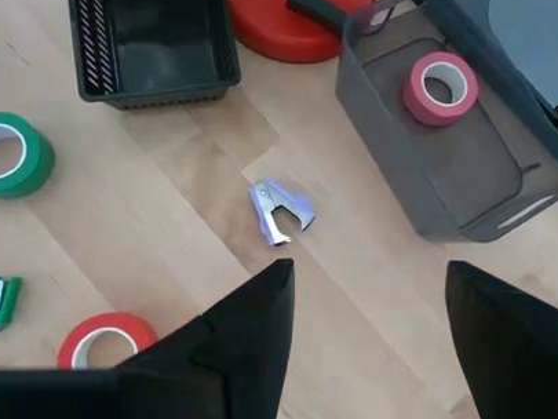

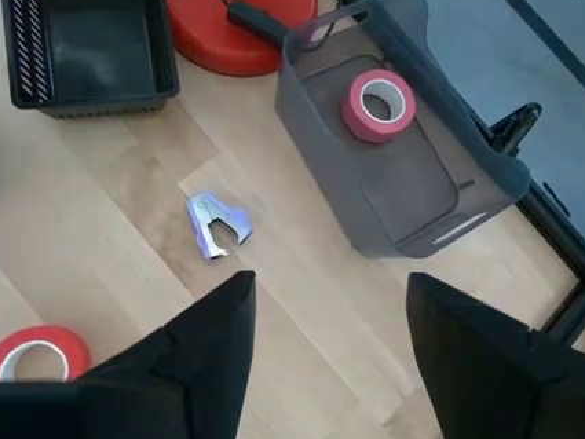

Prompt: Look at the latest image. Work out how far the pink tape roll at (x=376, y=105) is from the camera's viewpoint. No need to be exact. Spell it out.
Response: forty-one centimetres

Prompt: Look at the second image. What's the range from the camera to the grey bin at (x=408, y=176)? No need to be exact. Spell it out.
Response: forty-two centimetres

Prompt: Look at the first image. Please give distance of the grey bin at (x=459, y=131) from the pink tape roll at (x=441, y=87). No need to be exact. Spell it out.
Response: four centimetres

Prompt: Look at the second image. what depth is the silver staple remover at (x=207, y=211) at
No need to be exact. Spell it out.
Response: thirty-six centimetres

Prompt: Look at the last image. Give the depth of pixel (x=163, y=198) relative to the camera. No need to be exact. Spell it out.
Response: thirty-seven centimetres

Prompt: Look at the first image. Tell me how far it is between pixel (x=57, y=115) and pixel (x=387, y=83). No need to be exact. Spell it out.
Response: twenty-eight centimetres

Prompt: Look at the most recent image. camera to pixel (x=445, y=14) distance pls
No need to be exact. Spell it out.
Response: one hundred fifty-six centimetres

